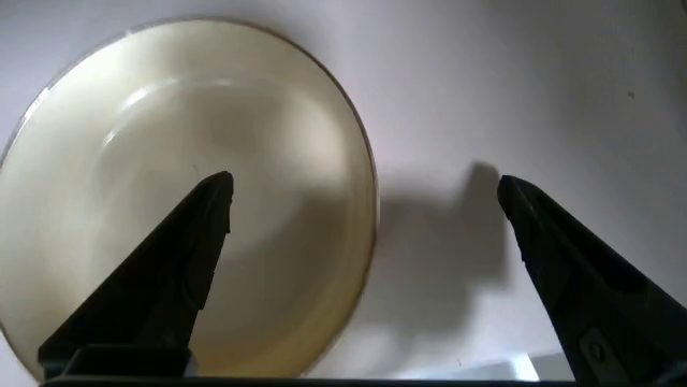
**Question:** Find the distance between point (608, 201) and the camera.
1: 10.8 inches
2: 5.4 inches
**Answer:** 2

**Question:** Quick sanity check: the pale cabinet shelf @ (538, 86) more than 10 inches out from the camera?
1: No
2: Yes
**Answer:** 1

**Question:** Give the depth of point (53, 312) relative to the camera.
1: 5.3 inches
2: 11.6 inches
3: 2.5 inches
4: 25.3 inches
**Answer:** 1

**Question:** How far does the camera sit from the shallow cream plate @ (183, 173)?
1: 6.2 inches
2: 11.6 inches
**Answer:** 1

